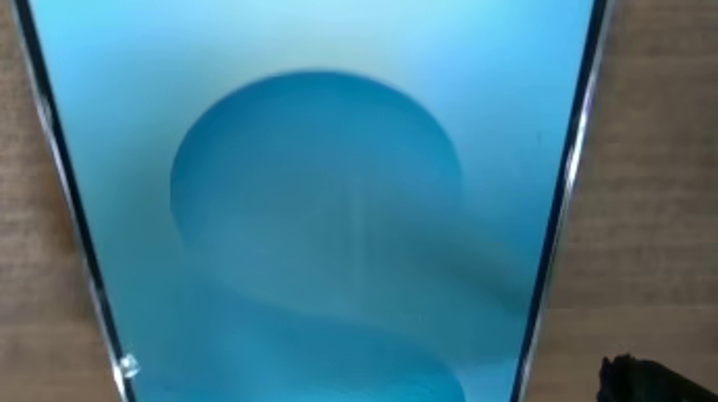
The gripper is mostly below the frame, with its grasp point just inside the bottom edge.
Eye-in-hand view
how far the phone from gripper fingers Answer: That's about 5.3 cm.
